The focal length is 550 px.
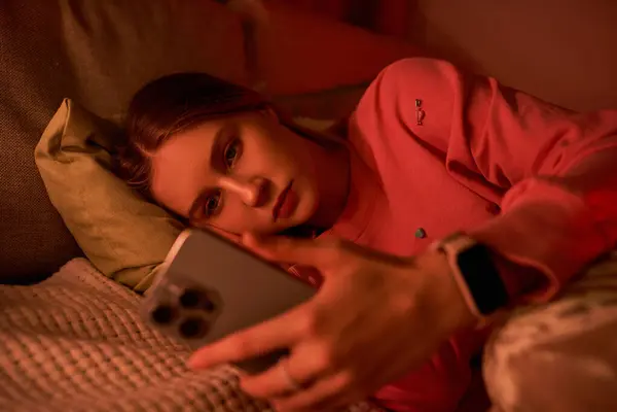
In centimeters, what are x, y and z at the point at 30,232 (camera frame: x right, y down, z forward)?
(-49, 5, 97)

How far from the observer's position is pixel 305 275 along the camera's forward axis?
2.96 ft

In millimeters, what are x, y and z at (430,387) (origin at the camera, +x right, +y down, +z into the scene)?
(169, 252, 766)

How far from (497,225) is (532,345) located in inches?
4.4

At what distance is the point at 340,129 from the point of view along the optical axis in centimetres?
107

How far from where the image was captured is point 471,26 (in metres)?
1.51

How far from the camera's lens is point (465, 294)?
0.47 m

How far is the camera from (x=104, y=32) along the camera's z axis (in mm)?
1062

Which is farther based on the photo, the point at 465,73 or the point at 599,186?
the point at 465,73

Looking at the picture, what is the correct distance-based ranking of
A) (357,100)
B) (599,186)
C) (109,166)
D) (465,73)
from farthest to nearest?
(357,100) > (109,166) > (465,73) > (599,186)

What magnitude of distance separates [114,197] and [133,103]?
0.57 feet

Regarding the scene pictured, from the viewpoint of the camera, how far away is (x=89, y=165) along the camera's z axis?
0.97 meters

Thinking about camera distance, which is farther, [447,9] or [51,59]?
[447,9]

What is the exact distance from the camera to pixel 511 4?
1424 mm

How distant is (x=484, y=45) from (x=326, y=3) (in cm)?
45

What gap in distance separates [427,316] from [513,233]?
0.11 meters

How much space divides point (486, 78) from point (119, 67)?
0.67 meters

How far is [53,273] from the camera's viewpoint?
101 centimetres

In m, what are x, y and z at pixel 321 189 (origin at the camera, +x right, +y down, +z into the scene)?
(0.02, -0.03, 0.96)

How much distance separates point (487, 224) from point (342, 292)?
162mm

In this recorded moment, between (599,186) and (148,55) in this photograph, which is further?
(148,55)

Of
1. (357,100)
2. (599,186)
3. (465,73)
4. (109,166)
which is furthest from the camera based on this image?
(357,100)

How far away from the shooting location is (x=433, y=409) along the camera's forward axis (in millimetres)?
784
